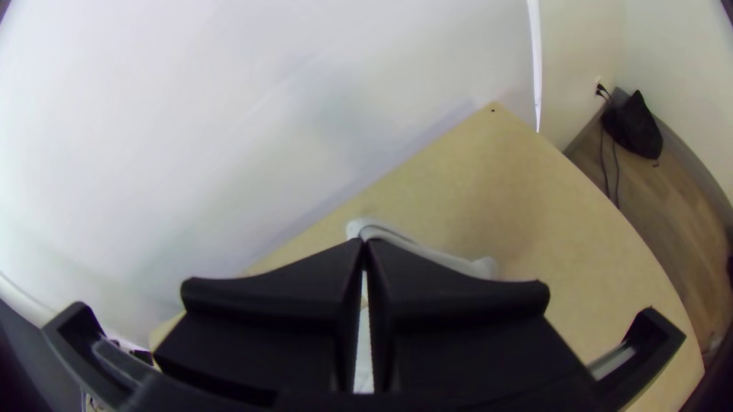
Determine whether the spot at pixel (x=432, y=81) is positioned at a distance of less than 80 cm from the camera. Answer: yes
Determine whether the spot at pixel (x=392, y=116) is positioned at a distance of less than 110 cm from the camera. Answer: yes
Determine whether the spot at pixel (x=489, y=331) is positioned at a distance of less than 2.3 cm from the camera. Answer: no
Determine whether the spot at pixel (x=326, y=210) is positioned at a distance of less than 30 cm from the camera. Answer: no
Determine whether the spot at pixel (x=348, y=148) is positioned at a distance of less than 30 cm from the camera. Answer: no
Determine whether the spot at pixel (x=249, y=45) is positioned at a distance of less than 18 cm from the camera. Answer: no
